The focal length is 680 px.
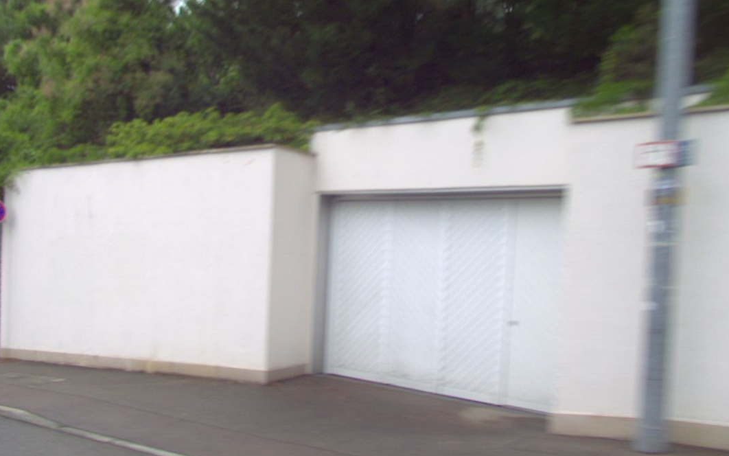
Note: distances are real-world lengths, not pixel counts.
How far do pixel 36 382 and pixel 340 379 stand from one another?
4.72 metres

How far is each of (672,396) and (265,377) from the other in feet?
16.0

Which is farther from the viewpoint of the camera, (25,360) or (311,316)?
(25,360)

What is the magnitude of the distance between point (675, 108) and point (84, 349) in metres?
9.34

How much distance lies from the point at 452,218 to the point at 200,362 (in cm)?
400

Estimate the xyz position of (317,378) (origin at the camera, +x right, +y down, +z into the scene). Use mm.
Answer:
(-668, 2058, 9473)

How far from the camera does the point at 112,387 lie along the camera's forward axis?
949 centimetres

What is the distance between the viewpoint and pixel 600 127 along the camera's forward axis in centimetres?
649

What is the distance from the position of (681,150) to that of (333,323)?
17.0 feet

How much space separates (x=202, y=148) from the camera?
33.9ft

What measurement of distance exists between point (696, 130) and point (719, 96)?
2.86ft

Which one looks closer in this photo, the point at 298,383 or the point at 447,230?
the point at 447,230

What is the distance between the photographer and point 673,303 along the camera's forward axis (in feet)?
18.8

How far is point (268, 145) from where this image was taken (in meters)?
9.96

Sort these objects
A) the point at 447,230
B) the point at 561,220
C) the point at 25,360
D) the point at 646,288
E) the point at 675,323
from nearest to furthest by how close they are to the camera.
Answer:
1. the point at 675,323
2. the point at 646,288
3. the point at 561,220
4. the point at 447,230
5. the point at 25,360

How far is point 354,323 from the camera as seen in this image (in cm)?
933

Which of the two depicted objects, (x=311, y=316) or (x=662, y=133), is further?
(x=311, y=316)

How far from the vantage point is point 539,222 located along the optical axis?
7.93 metres

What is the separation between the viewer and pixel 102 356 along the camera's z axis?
35.7ft

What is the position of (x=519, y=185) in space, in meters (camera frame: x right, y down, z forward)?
(1.70, -0.45, 7.79)

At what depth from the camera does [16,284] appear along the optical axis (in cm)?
1261

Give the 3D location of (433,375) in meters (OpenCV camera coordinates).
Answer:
(0.85, 1.80, 8.59)

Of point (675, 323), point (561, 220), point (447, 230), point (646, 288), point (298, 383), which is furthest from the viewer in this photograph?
point (298, 383)
